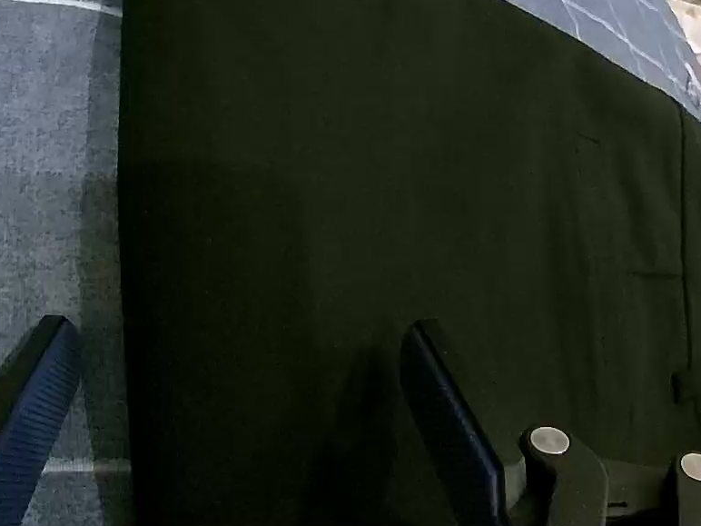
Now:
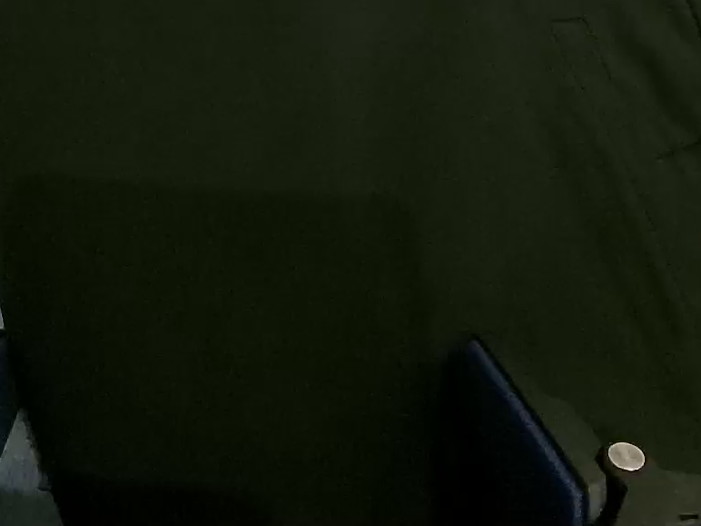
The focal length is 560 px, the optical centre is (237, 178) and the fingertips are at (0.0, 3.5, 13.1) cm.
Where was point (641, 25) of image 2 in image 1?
[639, 167]
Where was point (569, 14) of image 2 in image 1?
[590, 134]
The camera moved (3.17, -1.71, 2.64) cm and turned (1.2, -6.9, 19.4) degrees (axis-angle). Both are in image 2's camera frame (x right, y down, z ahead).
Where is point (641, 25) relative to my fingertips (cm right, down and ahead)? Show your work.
Same point in image 1: (639, 167)
Lens distortion: too large to triangulate
Depth ≈ 16.8 cm
Right of the camera ≈ 15.6 cm
Down from the camera ≈ -5.9 cm
From the fingertips = (right, down, depth) - fingertips = (15.6, -5.9, 16.8) - (0.0, 3.5, 13.1) = (15.6, -9.4, 3.7) cm
Would the fingertips close on that exact spot? no
